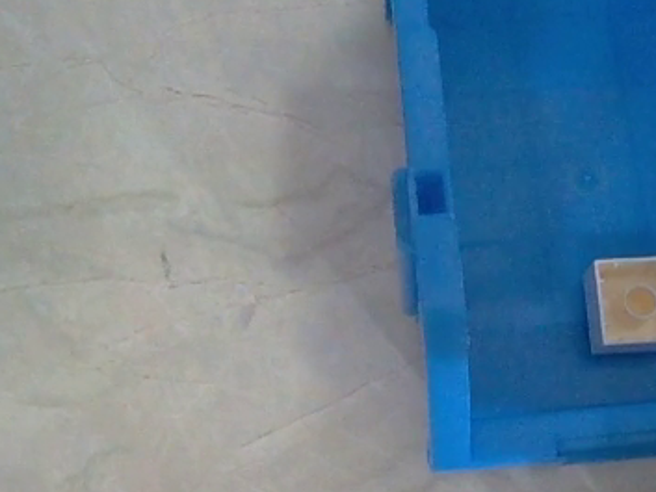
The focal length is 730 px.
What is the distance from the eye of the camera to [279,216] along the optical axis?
30.8 cm

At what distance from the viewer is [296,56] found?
33.2cm

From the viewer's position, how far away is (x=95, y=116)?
13.10 inches

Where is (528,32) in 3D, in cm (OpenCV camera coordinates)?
(8.7, -9.2, 32.2)

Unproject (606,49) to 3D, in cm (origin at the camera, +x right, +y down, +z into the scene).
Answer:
(12.0, -8.4, 31.6)

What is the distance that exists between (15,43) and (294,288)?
176mm

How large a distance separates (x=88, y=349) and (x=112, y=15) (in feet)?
0.508

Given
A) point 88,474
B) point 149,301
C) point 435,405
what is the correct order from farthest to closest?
1. point 149,301
2. point 88,474
3. point 435,405

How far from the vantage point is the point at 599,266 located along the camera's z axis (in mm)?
260

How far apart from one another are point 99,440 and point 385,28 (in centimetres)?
21.2

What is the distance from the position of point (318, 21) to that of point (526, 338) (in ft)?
0.552

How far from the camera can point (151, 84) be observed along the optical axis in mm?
335

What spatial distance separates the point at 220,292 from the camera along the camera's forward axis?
0.299 m

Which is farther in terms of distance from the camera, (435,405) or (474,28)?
(474,28)

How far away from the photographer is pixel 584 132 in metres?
0.303

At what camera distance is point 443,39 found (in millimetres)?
325

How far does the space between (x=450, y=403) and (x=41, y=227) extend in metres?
0.204

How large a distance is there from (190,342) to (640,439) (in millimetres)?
172

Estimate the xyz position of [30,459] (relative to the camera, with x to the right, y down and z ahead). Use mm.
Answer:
(-116, 84, 284)

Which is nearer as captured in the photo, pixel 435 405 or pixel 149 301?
pixel 435 405

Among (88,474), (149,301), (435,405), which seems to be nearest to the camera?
(435,405)

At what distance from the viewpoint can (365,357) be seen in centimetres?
28.4

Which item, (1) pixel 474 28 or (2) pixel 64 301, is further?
(1) pixel 474 28
